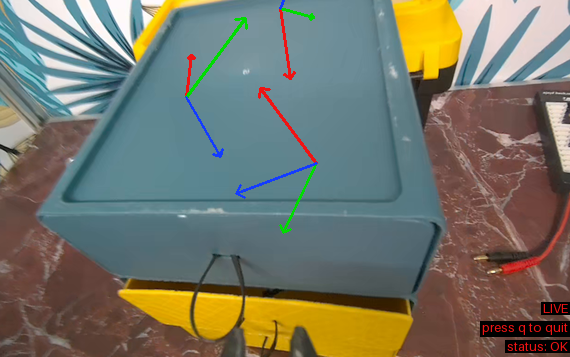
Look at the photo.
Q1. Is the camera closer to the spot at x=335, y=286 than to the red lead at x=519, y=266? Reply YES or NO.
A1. YES

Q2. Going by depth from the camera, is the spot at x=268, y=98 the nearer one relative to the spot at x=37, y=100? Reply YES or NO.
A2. YES

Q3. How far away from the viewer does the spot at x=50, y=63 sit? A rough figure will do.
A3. 0.56 m

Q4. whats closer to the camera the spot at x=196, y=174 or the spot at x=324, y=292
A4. The spot at x=196, y=174

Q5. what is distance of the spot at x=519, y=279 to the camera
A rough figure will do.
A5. 0.31 m

